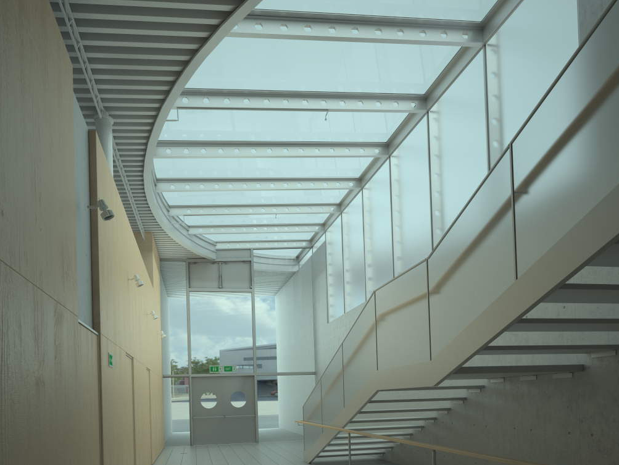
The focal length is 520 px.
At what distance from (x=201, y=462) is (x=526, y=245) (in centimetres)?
917

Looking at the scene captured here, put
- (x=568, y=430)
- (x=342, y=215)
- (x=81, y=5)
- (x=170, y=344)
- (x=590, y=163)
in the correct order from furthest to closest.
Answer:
(x=170, y=344), (x=342, y=215), (x=81, y=5), (x=568, y=430), (x=590, y=163)

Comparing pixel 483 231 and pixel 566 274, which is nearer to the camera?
pixel 566 274

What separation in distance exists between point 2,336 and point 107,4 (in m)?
4.37

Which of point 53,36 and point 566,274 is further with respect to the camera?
point 53,36

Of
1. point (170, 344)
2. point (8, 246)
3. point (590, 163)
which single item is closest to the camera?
point (8, 246)

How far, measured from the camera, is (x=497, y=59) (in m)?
7.49

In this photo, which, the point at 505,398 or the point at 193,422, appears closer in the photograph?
the point at 505,398

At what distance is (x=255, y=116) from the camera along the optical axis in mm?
9524

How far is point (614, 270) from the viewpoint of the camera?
492 cm

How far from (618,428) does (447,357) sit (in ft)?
5.65

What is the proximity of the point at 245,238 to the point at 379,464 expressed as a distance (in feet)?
29.5

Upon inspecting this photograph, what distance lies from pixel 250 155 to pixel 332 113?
1.71 metres

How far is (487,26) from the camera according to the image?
780 centimetres

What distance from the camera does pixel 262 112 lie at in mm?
9432

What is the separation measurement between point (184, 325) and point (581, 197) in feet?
45.8

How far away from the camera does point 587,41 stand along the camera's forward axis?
11.3 feet

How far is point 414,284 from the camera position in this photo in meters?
5.49

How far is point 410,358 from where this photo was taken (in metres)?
5.41

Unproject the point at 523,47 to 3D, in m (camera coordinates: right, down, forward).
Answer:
(2.48, -2.04, 6.96)

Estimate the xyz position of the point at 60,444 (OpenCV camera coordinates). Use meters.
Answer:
(-1.71, 1.40, 3.34)

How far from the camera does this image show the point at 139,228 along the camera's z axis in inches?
489

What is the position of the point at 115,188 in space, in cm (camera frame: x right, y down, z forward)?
(-246, -53, 710)
